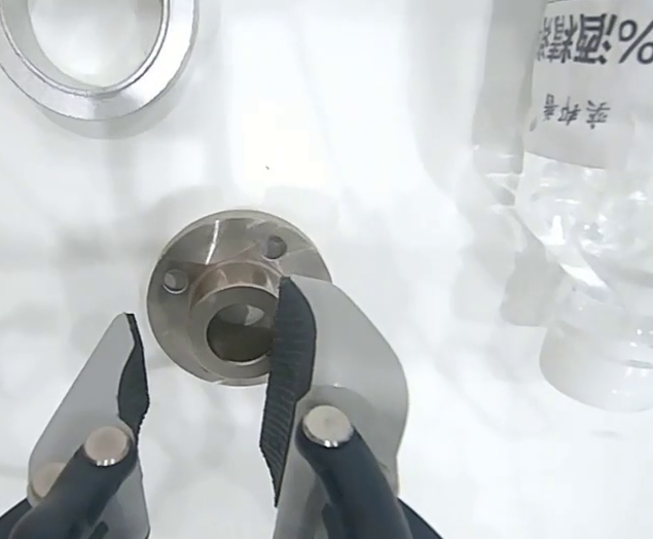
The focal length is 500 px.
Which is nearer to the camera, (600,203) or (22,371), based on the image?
(600,203)

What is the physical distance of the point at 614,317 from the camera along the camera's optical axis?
128 mm

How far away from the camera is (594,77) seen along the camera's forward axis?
0.323ft

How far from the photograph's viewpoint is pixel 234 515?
0.193 metres

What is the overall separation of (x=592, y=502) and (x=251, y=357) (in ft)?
0.541

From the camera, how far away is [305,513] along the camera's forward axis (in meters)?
0.082

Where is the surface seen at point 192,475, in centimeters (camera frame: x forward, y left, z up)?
(18.1, 5.1, -8.0)

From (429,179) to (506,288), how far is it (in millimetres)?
45

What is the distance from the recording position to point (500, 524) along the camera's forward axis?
211 millimetres

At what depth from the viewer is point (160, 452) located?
0.174m

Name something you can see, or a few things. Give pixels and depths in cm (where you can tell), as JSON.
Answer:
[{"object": "metal ring", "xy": [79, 110]}, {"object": "flanged metal fitting", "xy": [186, 274], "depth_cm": 13.4}]

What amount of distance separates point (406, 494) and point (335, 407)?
12.3cm

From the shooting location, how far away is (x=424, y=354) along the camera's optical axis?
171 millimetres

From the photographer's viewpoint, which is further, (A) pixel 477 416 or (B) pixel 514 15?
(A) pixel 477 416

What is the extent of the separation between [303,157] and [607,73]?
7.0 centimetres

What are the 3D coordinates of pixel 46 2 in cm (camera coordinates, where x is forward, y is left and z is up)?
(11.2, 6.8, 6.5)

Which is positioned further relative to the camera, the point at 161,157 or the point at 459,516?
the point at 459,516

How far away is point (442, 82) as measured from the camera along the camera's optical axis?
136 millimetres
